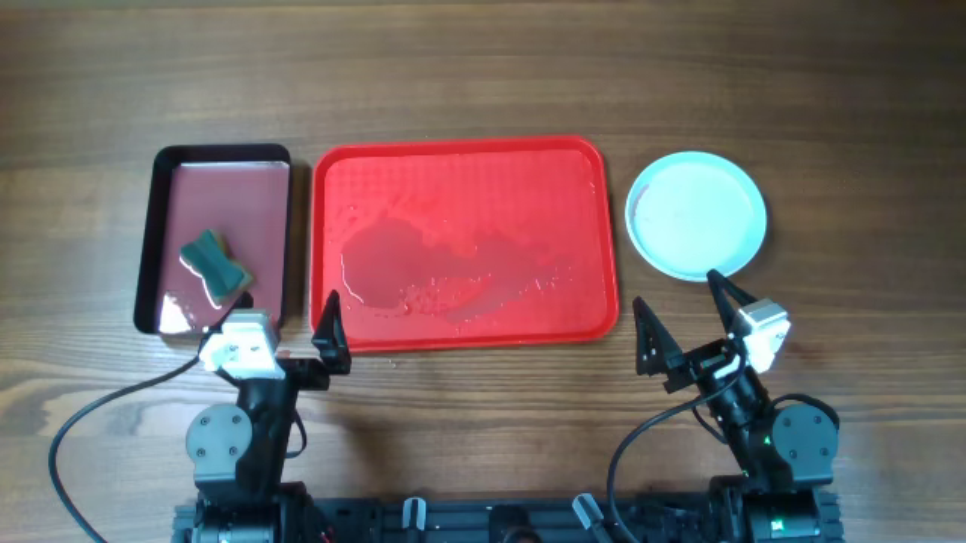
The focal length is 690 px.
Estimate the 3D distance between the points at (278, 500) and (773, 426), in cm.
45.2
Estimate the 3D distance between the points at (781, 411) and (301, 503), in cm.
47.0
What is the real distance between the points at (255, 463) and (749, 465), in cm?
46.1
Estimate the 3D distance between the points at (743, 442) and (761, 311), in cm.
13.6
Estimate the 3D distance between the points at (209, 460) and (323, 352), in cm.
16.3
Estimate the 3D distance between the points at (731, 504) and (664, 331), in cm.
17.2
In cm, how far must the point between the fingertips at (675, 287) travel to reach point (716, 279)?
4.9
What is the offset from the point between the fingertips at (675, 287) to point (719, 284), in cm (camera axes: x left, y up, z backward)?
-4.9, 0.3, -0.8
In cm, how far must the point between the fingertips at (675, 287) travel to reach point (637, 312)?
5.4
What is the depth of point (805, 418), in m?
0.592
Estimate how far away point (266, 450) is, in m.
0.623
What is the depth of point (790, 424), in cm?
59.1
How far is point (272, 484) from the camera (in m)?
0.669
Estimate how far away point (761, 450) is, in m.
0.618
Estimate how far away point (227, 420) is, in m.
0.592
